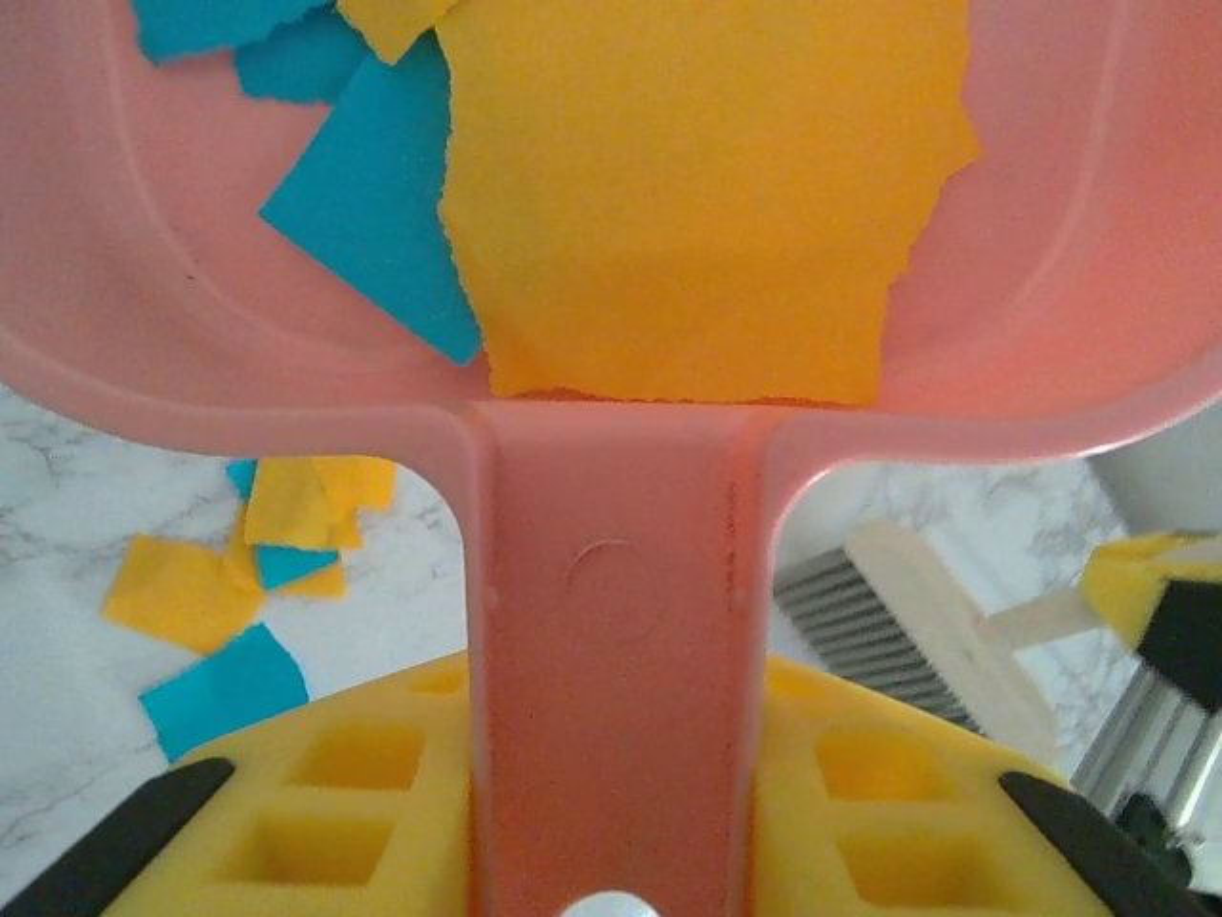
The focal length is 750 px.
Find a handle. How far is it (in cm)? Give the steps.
Location: (617, 553)
Edges: (470, 659), (762, 664)
Apparent size = √((762 − 470)² + (664 − 659)²) = 292 px
Actual size ≈ 2.6 cm
Depth = focal length × actual size / apparent size = 750 × 2.6 / 292 = 6.7 cm
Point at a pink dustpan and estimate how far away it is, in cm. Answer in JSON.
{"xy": [1054, 329], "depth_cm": 8.1}
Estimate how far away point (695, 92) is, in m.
0.086
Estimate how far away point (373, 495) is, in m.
0.360
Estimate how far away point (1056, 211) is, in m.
0.087
